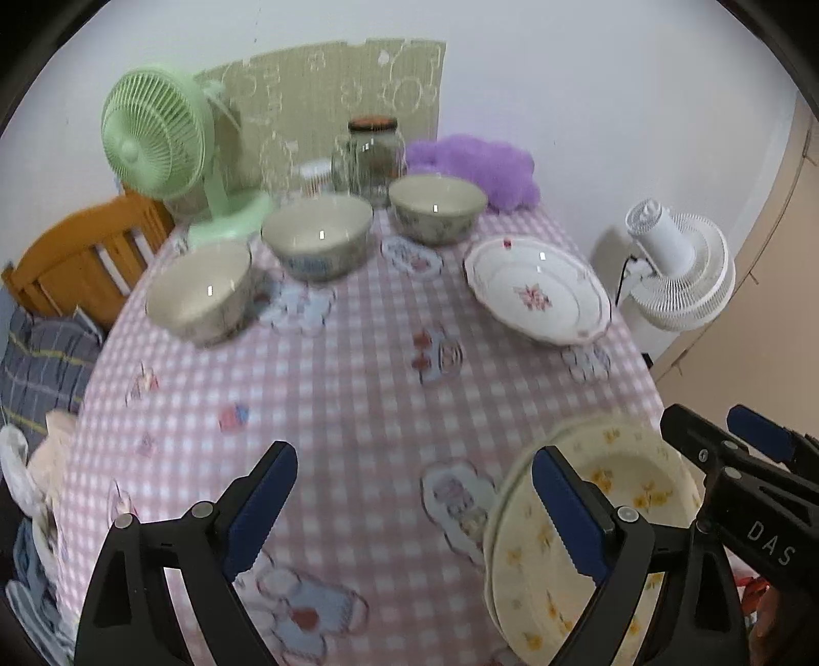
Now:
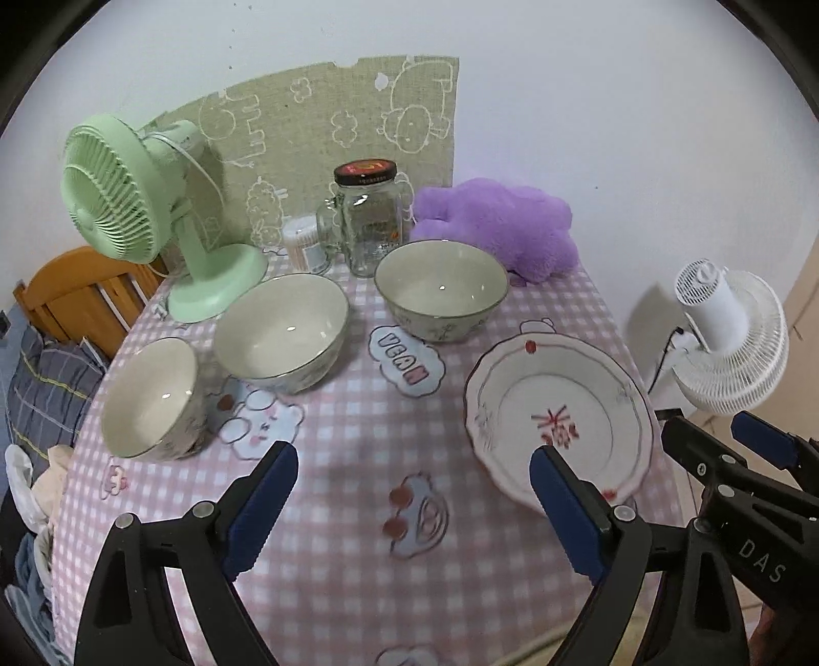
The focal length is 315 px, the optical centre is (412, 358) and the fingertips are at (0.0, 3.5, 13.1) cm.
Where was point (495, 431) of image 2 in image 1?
[488, 294]
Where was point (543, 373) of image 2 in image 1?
[519, 263]
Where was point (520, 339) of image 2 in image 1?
[499, 239]
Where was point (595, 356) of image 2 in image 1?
[558, 253]
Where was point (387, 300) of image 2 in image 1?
[396, 211]
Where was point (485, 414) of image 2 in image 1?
[480, 281]
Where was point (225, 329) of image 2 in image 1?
[269, 229]
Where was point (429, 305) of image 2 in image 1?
[431, 208]
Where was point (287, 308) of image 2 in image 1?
[316, 219]
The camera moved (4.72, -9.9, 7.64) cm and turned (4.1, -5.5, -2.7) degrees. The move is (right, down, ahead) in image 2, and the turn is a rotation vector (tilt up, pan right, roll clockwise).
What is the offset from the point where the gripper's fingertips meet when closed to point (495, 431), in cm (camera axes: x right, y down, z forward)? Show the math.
Match in image 1: (488, 294)
Lens distortion: small
With the camera's turn undone = (488, 294) rotated by (-4.1, 5.5, 2.7) degrees = (522, 320)
Parallax in y = 320 − 431 = -111 px
Pixels from centre = 320 − 358 = -38 px
Depth = (focal length × move down − pixels from centre × move ahead) / parallax = (315 × (-9.9) − (-38) × 7.64) / (-111) = (-3118.5 − (-290.32)) / (-111) = -2828.18 / (-111) = 25.5 cm
Right of the camera ≈ 7.0 cm
Down from the camera ≈ 6.2 cm
From the fingertips = (right, down, depth) − fingertips = (7.0, 6.2, 25.5) − (0.0, 3.5, 13.1) = (7.0, 2.7, 12.4) cm
Between the fingers? no
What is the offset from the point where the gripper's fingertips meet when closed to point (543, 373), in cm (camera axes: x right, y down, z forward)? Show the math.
Match in image 1: (519, 263)
Lens distortion: too large to triangulate
Estimated depth ≈ 28.2 cm
Right of the camera ≈ 12.5 cm
Down from the camera ≈ 1.5 cm
From the fingertips = (right, down, depth) − fingertips = (12.5, 1.5, 28.2) − (0.0, 3.5, 13.1) = (12.5, -2.0, 15.1) cm
Between the fingers? no
